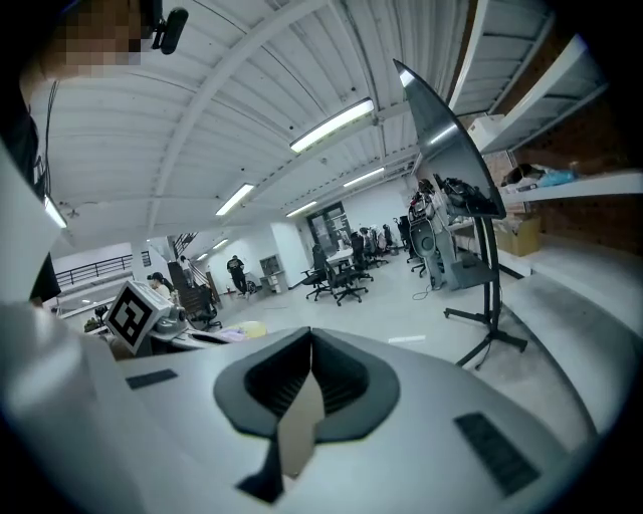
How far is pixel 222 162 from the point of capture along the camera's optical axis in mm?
1876

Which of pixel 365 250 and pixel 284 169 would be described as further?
pixel 365 250

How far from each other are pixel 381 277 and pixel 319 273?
1.287 meters

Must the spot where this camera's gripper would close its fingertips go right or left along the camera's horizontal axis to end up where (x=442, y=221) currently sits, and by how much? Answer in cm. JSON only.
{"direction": "right", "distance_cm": 145.5}

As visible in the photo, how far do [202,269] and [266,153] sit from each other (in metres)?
4.818

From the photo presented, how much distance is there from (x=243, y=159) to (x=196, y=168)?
738mm

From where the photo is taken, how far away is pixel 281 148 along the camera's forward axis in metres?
2.113

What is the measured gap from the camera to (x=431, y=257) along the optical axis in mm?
1654

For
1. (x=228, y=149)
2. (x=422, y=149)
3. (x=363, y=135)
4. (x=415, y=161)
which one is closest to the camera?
(x=228, y=149)

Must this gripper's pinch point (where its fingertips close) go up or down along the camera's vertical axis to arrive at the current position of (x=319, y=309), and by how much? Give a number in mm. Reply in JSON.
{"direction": "down", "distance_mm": 859}

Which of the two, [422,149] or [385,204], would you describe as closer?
[422,149]

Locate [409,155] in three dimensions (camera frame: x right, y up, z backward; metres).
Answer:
(2.502, 2.673, -3.177)

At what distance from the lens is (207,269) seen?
4.765 metres

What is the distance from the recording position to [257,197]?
338.9 centimetres

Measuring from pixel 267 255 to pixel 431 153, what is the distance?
5133mm

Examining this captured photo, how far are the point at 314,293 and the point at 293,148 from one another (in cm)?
289.8

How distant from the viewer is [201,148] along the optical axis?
56.43 inches

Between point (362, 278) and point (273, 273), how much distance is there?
2.623 m

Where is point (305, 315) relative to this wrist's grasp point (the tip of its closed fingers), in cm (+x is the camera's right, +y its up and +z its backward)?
(-13.8, -94.6, -232.4)

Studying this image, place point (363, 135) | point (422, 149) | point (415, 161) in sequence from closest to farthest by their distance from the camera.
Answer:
point (363, 135), point (422, 149), point (415, 161)

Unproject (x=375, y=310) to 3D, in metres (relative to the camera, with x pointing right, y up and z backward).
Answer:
(0.795, -0.718, -1.844)

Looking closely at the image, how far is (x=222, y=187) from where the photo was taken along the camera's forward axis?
8.162ft

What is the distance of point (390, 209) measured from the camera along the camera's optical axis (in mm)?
4380

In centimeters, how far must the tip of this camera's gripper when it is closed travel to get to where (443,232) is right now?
200.4

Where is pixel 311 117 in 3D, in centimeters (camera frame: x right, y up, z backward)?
(-3.6, 189.7, -164.9)

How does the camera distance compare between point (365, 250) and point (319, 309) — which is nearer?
point (319, 309)

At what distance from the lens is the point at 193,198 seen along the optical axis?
228.9 centimetres
